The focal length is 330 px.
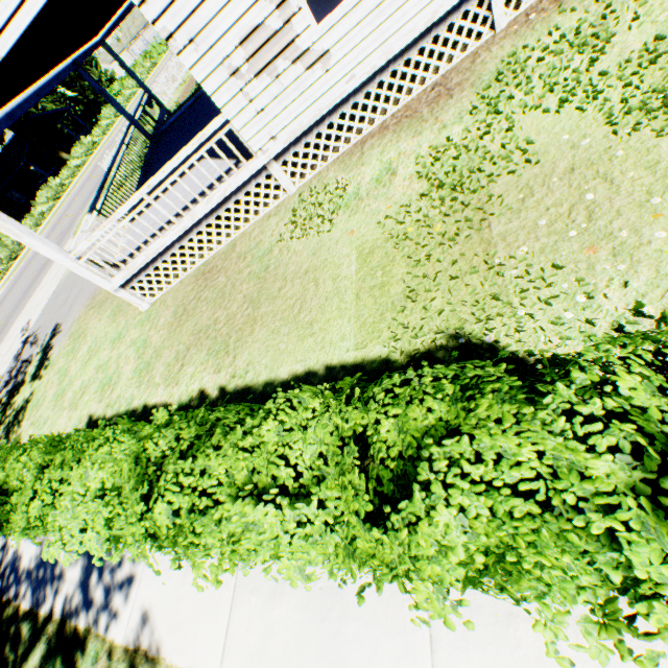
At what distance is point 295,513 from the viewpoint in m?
1.93

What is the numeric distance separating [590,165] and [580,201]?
0.57 meters

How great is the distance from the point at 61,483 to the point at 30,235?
5819mm

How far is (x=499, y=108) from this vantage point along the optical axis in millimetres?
5340

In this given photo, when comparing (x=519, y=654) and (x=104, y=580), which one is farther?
(x=104, y=580)

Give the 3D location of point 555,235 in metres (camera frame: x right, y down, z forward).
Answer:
(2.54, -1.13, 3.83)

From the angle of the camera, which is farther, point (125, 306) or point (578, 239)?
point (125, 306)

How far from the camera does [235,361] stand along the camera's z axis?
19.3 ft

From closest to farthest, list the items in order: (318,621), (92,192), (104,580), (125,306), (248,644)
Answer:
(318,621), (248,644), (104,580), (125,306), (92,192)

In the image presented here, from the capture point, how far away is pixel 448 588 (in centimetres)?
144

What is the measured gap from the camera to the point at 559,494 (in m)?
1.47

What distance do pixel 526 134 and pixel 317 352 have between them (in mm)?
4333

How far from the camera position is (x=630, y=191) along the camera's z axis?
142 inches

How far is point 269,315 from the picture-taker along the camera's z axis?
597cm

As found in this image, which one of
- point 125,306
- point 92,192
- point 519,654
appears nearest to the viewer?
point 519,654

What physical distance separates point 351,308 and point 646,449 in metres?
3.87

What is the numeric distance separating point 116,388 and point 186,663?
5850 millimetres

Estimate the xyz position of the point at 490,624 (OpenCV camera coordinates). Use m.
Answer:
(1.18, 2.20, 2.53)

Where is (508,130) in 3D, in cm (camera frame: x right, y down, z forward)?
(259, -300, 494)

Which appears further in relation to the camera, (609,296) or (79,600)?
(79,600)

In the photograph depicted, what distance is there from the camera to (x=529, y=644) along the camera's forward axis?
2379 mm

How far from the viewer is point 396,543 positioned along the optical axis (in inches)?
60.7

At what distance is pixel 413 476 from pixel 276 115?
276 inches
